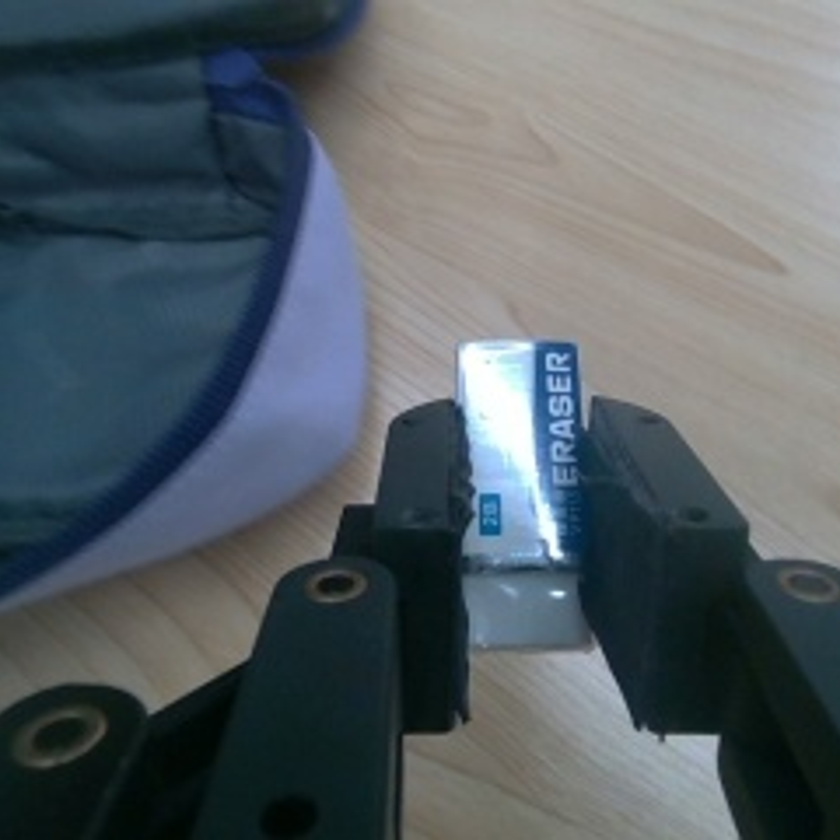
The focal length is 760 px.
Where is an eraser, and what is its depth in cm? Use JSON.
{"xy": [523, 460], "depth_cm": 9.2}
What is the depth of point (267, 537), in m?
0.178
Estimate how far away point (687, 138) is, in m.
0.225
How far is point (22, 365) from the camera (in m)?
0.187
